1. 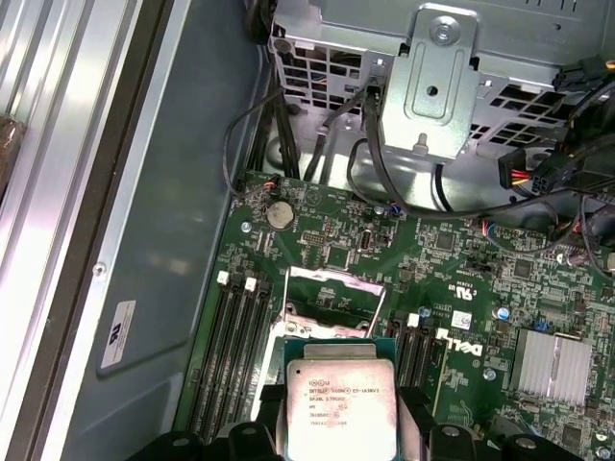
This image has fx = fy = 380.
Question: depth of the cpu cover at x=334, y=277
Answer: 28.0 cm

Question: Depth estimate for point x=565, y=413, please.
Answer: 26.3 cm

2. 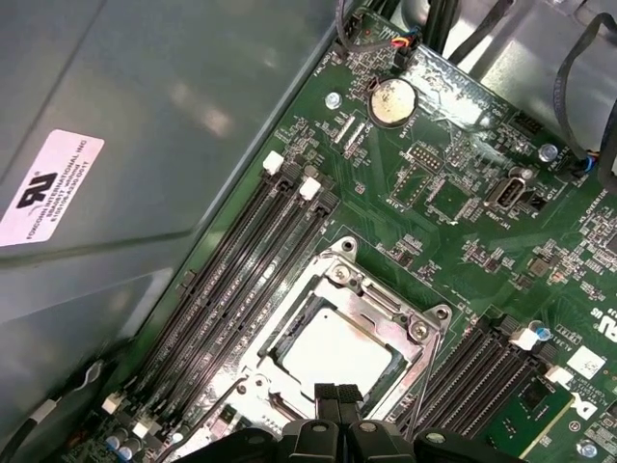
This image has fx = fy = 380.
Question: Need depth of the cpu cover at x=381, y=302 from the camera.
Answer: 18.1 cm

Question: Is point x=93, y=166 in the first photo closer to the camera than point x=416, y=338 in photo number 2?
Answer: yes

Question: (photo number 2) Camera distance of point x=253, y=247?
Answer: 19.0 cm

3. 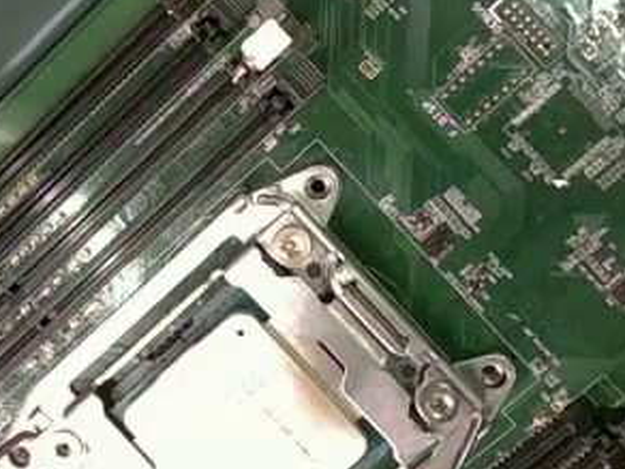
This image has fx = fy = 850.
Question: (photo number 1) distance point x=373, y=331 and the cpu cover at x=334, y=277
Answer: 4.8 cm

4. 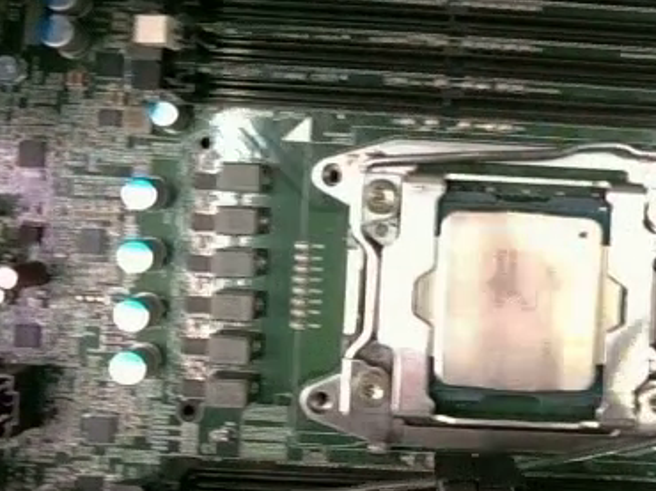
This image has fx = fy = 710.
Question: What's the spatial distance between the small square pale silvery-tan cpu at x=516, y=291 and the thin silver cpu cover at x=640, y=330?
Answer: 3.2 cm

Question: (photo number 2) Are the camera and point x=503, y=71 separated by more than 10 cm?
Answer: yes

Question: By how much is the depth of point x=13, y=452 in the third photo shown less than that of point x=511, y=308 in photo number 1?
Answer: 7.5 cm

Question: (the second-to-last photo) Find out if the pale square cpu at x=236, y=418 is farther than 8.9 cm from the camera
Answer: yes

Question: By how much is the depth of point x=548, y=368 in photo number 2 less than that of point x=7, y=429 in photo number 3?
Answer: 2.6 cm

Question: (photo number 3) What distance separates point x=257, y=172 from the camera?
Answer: 18.7 cm

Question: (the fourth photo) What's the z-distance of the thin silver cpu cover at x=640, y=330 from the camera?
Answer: 16.2 cm

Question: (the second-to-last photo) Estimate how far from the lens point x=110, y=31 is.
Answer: 18.0 cm

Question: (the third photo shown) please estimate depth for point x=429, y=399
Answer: 18.7 cm

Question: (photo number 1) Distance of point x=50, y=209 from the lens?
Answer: 32.2 cm

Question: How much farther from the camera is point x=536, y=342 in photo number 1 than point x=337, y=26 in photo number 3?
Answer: 7.9 cm

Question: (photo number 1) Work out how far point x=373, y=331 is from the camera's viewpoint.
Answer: 27.3 cm

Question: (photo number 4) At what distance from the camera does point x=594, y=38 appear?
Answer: 16.4 cm

